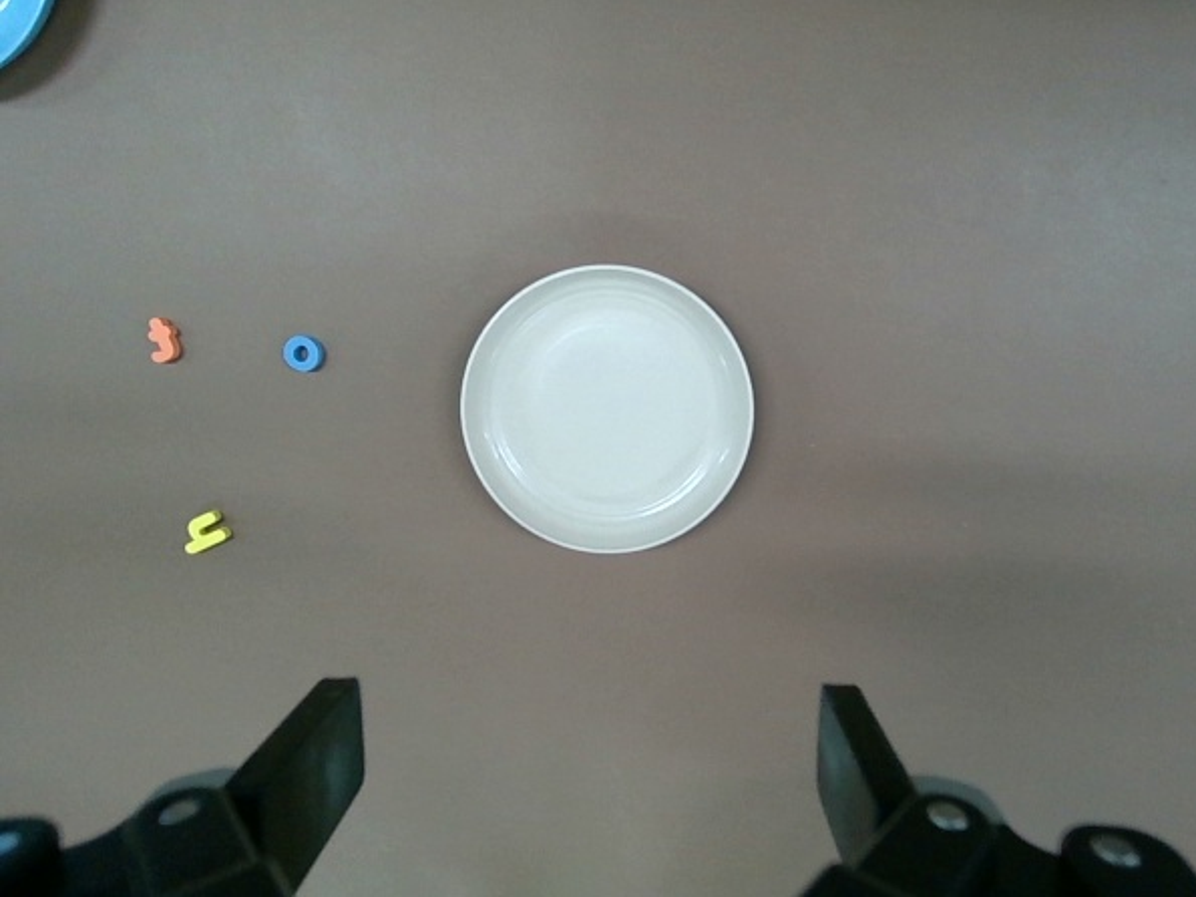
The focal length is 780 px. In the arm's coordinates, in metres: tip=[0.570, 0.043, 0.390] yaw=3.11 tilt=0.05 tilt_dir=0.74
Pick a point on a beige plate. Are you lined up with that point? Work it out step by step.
Beige plate: pixel (608, 409)
Spot straight below the gripper: (647, 419)
Error right in the picture ≈ -0.027 m
Error up in the picture ≈ 0.007 m
Picture right, in the arm's axes = (cos(yaw), sin(yaw)) = (cos(3.11), sin(3.11)) = (-1.000, 0.032)
Picture up, in the arm's axes = (-sin(yaw), cos(yaw)) = (-0.032, -1.000)
Move = error right · picture right + error up · picture up = -0.027 · (-1.000, 0.032) + 0.007 · (-0.032, -1.000) = (0.027, -0.008) m
Goal = tip + move = (0.570, 0.043) + (0.027, -0.008) = (0.597, 0.035) m
Distance to move = √(0.027² + (-0.008)²) = 0.028 m
Lined up (within 0.02 m)? 0.028 ≥ 0.02, so no
